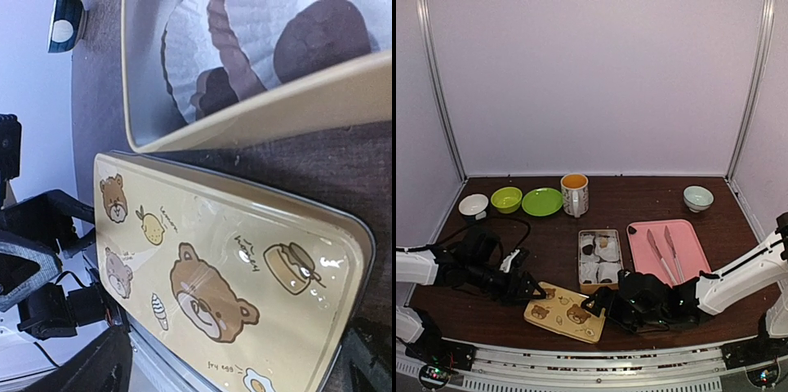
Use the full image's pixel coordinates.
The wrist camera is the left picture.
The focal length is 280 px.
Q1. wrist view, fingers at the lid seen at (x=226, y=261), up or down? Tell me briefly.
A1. Looks like up.

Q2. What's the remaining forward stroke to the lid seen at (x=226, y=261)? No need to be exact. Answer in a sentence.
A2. That'd be 3 cm.

